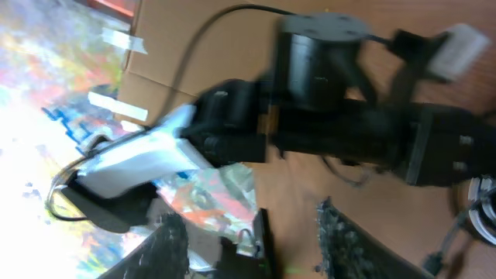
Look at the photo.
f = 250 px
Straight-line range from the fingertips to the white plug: 9 in.
